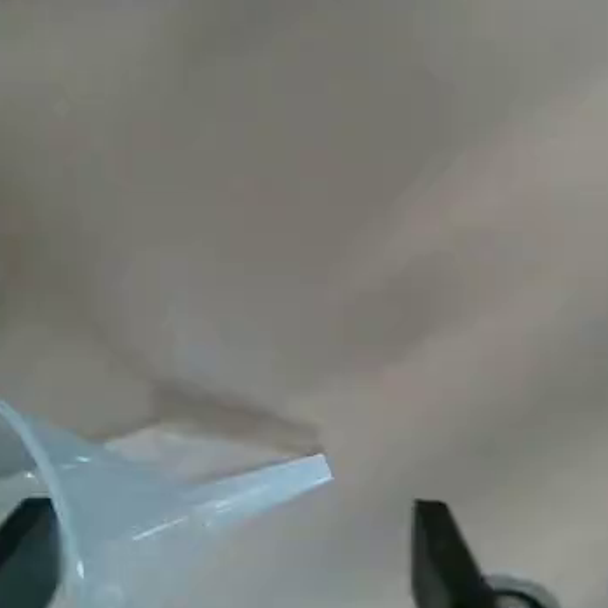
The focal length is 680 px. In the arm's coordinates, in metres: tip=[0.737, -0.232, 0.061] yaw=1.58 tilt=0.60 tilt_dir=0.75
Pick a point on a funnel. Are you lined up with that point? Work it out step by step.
Funnel: at (138, 528)
Spot straight below the gripper: (165, 372)
Offset right in the picture ≈ -0.017 m
Offset up in the picture ≈ -0.055 m
Picture right, in the arm's axes = (cos(yaw), sin(yaw)) = (cos(1.58), sin(1.58)) = (-0.009, 1.000)
Picture up, in the arm's axes = (-sin(yaw), cos(yaw)) = (-1.000, -0.009)
Move = offset right × picture right + offset up × picture up = -0.017 × (-0.009, 1.000) + (-0.055) × (-1.000, -0.009) = (0.055, -0.017) m
New position = tip + move = (0.737, -0.232) + (0.055, -0.017) = (0.792, -0.249) m
Length of the move = √(0.055² + (-0.017)²) = 0.058 m
Lined up (within 0.02 m)? 0.058 ≥ 0.02, so no
